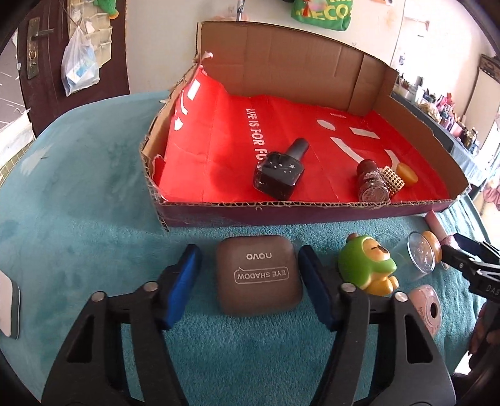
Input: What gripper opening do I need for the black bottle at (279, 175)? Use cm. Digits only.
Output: 3.3
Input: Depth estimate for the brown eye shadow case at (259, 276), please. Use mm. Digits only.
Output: 97
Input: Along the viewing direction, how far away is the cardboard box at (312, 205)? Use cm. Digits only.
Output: 10.3
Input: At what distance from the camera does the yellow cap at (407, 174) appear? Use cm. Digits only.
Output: 18.5
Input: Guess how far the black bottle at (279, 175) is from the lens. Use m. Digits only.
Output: 0.144
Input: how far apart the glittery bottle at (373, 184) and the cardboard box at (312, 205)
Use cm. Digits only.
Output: 8.9
